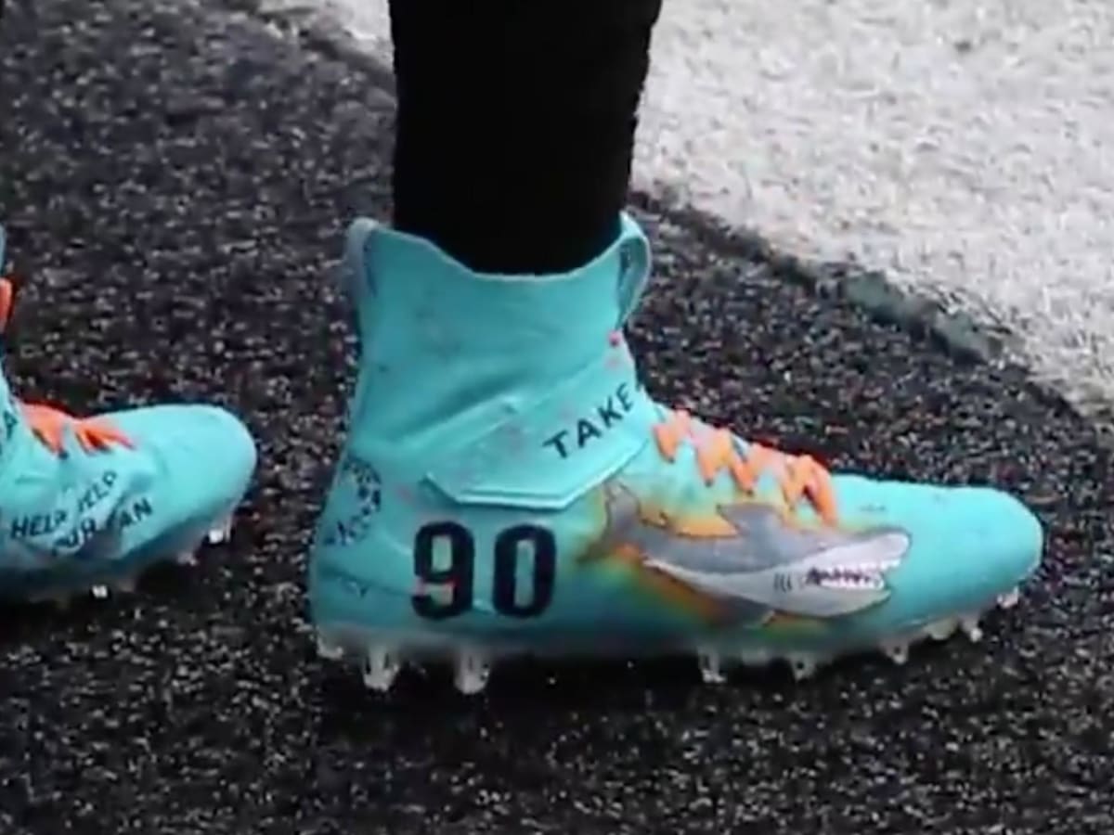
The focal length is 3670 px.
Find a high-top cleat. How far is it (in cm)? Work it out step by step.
Pixel: (605, 496)
Opposite edges: (355, 430), (1012, 602)
Span in the image = sqrt((1012 - 355)**2 + (602 - 430)**2) = 679 px
Physical span ~ 29.7 cm
Distance = focal length * physical span / span in the image = 3670 * 29.7 / 679 = 160.5 cm
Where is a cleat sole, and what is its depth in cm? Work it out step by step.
Pixel: (706, 657)
Opposite edges: (322, 657), (1013, 601)
Span in the image = sqrt((1013 - 322)**2 + (657 - 601)**2) = 693 px
Physical span ~ 30.8 cm
Distance = focal length * physical span / span in the image = 3670 * 30.8 / 693 = 163.1 cm
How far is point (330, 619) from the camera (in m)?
1.606
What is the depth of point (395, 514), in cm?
159.0
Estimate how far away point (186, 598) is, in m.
1.692
